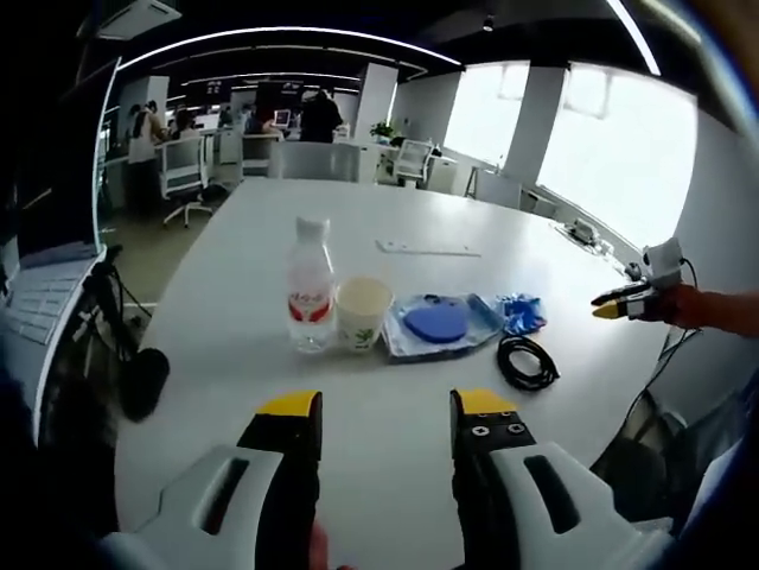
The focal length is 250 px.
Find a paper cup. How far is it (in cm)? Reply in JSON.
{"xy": [364, 297], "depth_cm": 30.2}
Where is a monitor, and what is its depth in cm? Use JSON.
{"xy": [280, 115], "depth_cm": 247.8}
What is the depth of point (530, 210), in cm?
212.7
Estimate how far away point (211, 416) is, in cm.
19.3
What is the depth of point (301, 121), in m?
2.268
